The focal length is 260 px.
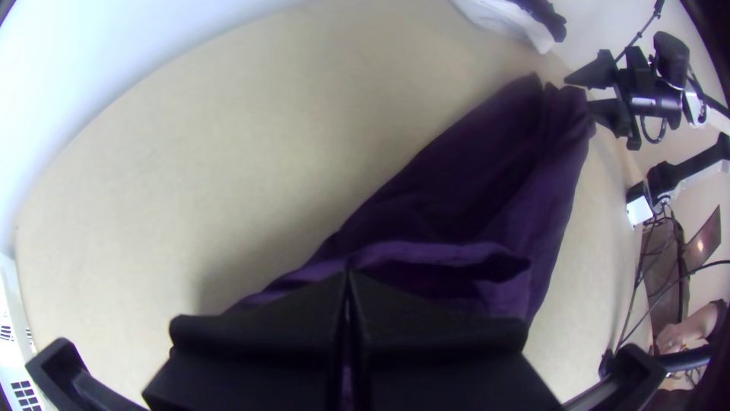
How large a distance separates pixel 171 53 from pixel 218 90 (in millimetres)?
325

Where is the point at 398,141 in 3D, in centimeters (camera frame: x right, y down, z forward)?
(5.0, -6.7, 24.7)

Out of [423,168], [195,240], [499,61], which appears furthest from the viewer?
[499,61]

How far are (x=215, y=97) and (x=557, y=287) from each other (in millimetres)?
438

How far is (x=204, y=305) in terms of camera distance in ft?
0.573

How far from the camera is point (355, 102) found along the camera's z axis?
0.844 ft

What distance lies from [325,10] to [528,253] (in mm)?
421

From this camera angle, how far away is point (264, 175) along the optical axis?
0.712ft

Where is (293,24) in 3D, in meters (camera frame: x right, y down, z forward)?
(-0.075, -0.263, 0.299)

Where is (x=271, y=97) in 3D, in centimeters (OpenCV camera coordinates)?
(-7.8, -11.7, 24.7)

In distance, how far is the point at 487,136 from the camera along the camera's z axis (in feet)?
0.795

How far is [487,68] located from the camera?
0.325 meters

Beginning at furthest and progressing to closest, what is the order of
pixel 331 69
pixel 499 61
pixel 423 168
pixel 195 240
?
1. pixel 499 61
2. pixel 331 69
3. pixel 423 168
4. pixel 195 240

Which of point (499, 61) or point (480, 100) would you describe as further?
point (499, 61)

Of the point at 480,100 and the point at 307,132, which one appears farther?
the point at 480,100

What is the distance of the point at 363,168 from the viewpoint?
0.758 ft

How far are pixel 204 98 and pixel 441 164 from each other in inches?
10.04

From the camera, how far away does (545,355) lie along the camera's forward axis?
19.0 centimetres

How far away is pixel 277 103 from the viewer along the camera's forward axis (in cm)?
24.5

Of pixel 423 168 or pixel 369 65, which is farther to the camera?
pixel 369 65

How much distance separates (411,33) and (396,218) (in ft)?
1.051

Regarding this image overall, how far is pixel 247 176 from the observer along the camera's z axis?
0.215 meters

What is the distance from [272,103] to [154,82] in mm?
181
